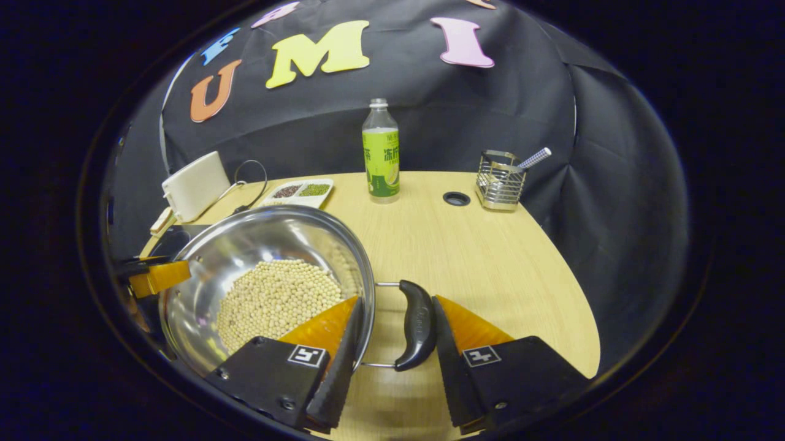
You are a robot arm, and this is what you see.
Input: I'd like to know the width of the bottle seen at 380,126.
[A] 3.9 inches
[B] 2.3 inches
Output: B
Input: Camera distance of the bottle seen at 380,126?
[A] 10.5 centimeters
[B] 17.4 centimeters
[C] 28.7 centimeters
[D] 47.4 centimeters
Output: C
